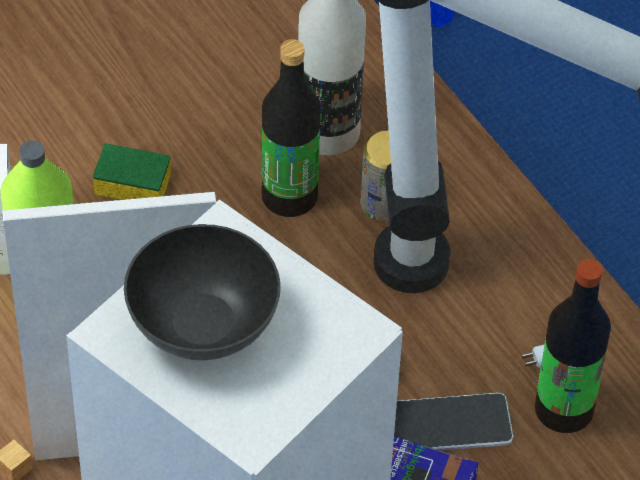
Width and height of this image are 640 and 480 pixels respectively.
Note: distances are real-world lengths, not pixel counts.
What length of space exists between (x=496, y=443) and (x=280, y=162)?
1.532ft

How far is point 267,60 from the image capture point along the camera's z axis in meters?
3.530

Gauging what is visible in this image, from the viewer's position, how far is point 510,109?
14.062 ft

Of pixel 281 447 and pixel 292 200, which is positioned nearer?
pixel 281 447

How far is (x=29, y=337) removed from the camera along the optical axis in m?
2.911

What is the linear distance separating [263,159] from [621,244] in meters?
1.000

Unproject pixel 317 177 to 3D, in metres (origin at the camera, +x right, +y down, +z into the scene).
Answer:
(-0.003, -0.083, 3.339)

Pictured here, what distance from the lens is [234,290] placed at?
8.748 ft

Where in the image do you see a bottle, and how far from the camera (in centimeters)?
(574, 355), 303.0 centimeters

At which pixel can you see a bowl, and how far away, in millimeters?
(202, 291), 2670 millimeters

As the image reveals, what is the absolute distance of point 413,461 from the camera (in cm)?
306.6

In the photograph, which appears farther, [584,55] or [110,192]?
[110,192]

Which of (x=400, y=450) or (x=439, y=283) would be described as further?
(x=439, y=283)

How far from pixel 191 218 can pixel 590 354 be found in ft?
1.843

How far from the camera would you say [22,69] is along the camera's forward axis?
351.0cm

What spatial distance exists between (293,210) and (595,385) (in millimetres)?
503

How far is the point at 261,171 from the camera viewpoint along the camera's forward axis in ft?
11.190

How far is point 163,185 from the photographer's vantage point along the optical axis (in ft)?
11.030

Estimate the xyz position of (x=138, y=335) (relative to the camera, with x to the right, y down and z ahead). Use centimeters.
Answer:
(-19.1, 10.1, 264.0)
